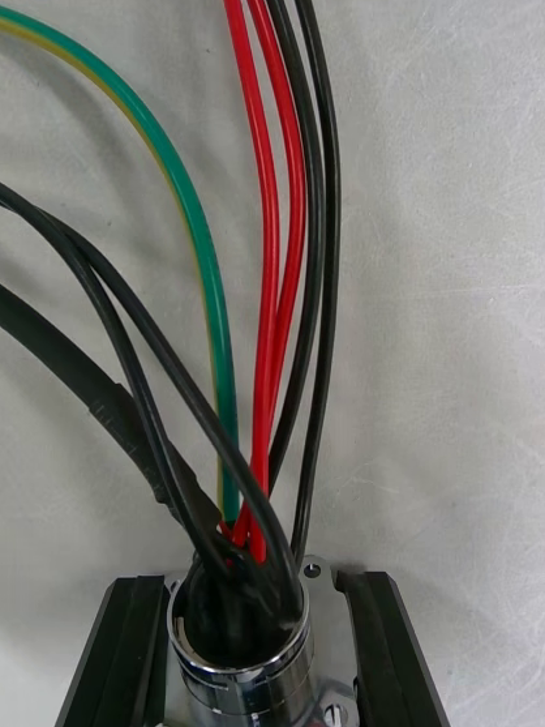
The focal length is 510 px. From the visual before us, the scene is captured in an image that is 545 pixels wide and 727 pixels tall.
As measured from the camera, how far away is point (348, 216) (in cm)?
8.3

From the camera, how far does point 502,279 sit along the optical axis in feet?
0.27

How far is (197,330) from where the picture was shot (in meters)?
0.09

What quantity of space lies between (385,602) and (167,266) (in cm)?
7.2

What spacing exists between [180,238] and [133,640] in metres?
0.07

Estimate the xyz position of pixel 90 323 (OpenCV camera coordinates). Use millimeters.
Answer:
(-32, -7, 91)

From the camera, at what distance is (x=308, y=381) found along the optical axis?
90 mm

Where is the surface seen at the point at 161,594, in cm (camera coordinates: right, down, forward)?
(-2.1, 4.3, 9.5)

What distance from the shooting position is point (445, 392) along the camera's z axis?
0.09 m

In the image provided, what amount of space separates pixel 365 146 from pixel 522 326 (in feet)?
0.13

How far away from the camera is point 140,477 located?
9.2cm

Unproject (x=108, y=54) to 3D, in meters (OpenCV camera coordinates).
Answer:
(-0.026, -0.049, 0.080)

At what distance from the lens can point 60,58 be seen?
0.08m

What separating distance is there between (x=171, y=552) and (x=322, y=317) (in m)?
0.05

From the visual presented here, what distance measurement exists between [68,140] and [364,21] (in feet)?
0.17

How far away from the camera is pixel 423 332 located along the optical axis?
0.280ft

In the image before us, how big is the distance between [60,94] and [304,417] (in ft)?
0.22

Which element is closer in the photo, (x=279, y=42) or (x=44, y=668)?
(x=279, y=42)

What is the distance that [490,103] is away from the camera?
0.08m
